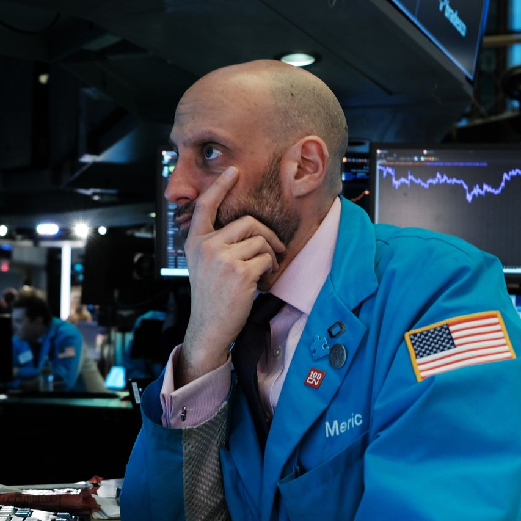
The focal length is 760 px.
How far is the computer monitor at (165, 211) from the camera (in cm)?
214.6
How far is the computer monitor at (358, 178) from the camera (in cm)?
219.9
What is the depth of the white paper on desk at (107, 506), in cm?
144.2
